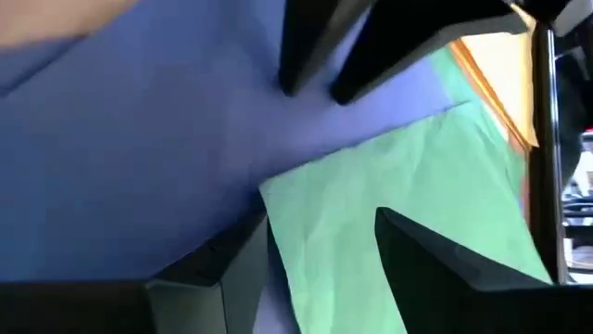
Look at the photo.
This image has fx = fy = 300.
Out of the spot at pixel x=491, y=130 and the blue paper at x=139, y=121, which one is the farther away?
Answer: The spot at pixel x=491, y=130.
is the spot at pixel x=499, y=206 closer than 10 centimeters to the camera
Answer: No
need distance the spot at pixel x=235, y=89 to the blue paper at x=139, y=121
Answer: approx 3.6 centimeters
Distance of the spot at pixel x=257, y=294 from the lens?
Answer: Depth: 8.4 centimeters.
